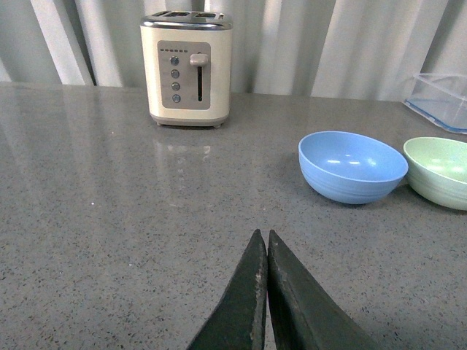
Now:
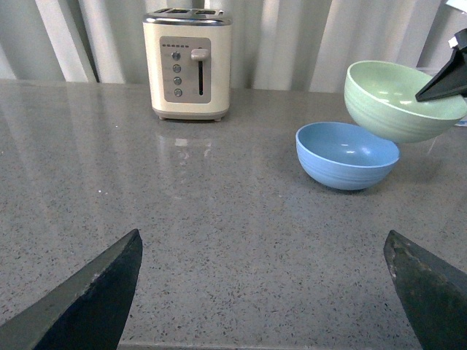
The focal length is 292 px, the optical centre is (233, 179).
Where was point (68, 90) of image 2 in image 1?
[64, 94]
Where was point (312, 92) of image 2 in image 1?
[314, 97]
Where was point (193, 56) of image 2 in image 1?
[191, 61]
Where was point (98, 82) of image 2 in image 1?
[95, 85]
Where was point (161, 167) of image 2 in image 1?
[158, 177]
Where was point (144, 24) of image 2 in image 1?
[142, 28]
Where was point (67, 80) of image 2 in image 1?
[63, 83]
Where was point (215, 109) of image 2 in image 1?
[214, 115]
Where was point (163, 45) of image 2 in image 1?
[161, 50]
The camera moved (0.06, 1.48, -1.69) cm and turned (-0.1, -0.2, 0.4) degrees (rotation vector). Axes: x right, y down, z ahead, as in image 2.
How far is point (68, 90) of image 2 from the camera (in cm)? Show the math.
Match in image 1: (64, 94)
Lens distortion: small
Without the rotation = (64, 94) rotated by (0.1, 0.2, -0.4) degrees = (65, 95)
Shift in y = 95 - 90 = 5 px, too small to triangulate
Depth by eye ≈ 72.0 cm
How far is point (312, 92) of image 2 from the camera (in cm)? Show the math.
Match in image 1: (314, 97)
Lens distortion: small
Without the rotation = (314, 97) rotated by (0.1, 0.2, -0.4) degrees = (315, 96)
Shift in y = 96 - 92 = 4 px, too small to triangulate
Depth by eye ≈ 77.9 cm
